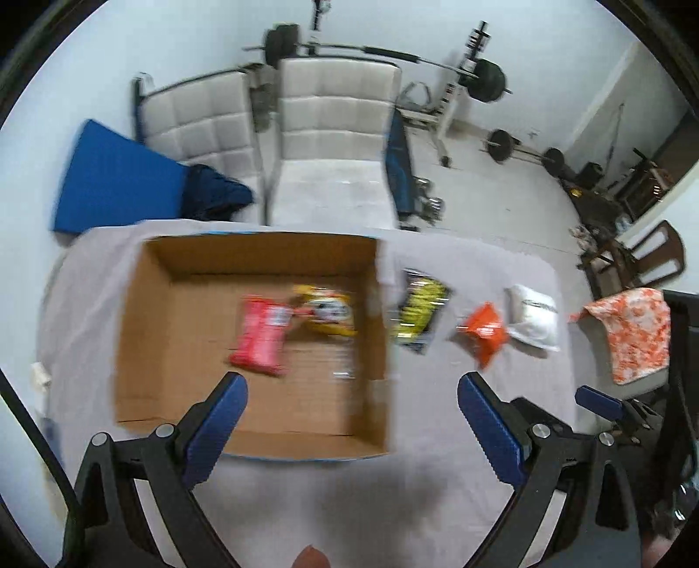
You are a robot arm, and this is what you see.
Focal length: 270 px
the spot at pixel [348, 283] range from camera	41 cm.
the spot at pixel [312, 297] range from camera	37 cm.
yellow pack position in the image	[326, 310]
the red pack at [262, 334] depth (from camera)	34 cm.
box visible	Yes.
